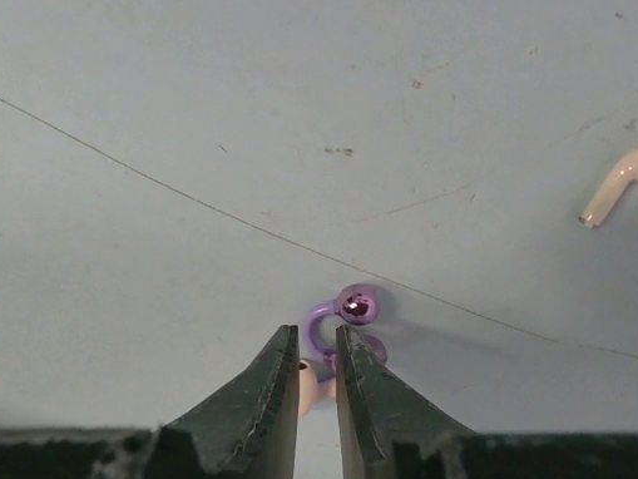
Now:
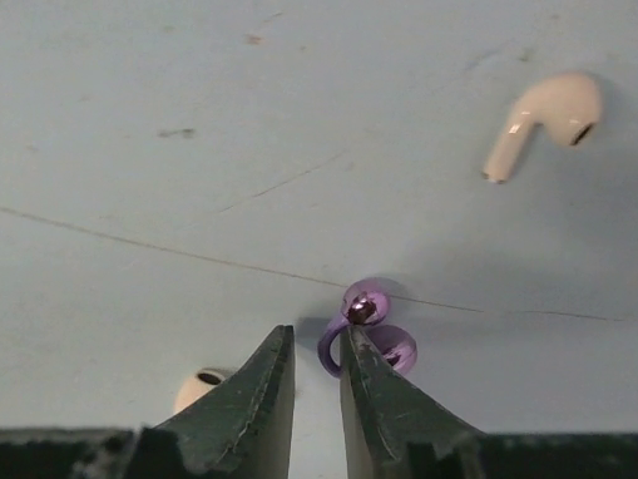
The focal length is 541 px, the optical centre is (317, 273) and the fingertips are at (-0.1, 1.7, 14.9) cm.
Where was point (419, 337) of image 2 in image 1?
[495, 358]
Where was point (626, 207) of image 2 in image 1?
out of view
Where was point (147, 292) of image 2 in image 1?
[280, 283]
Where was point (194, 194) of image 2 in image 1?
[341, 204]
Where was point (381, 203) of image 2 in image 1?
[489, 232]
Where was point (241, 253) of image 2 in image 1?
[366, 260]
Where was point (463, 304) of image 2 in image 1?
[538, 332]
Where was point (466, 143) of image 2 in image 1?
[570, 191]
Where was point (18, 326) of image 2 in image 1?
[167, 298]
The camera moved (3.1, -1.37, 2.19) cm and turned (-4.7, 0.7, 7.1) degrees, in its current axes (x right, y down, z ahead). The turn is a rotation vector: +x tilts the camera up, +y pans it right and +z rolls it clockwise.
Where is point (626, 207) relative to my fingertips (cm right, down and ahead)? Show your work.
Same point in image 1: out of view, so can't triangulate
Depth ~ 15.5 cm
Right of the camera = (x - centre x) * depth / focal length = (626 - 317) * 15.5 / 541 = 8.9 cm
Down from the camera = (y - centre y) * depth / focal length = (207 - 273) * 15.5 / 541 = -1.9 cm
Offset = (right, down, depth) - fingertips = (8.9, -1.9, 15.5) - (-0.1, 1.7, 14.9) = (9.0, -3.6, 0.6) cm
Between the fingers? no
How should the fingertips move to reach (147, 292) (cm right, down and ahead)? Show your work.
Same point in image 1: (280, 283)
Lens distortion: small
Corrected for the turn = (280, 283) rotated by (4.7, -0.7, -7.1) degrees = (272, 244)
Parallax in x = 272 - 147 = 125 px
Pixels from centre = 272 - 317 = -45 px
Depth = (focal length * move right - pixels from centre * move ahead) / parallax = (541 * 3.1 - (-45) * 2.19) / 125 = (1677.1 - (-98.55)) / 125 = 1775.65 / 125 = 14.2 cm
Right of the camera = (x - centre x) * depth / focal length = (147 - 317) * 14.2 / 541 = -4.5 cm
Down from the camera = (y - centre y) * depth / focal length = (292 - 273) * 14.2 / 541 = 0.5 cm
Offset = (right, down, depth) - fingertips = (-4.5, 0.5, 14.2) - (-0.1, 1.7, 14.9) = (-4.4, -1.2, -0.7) cm
Between the fingers? maybe
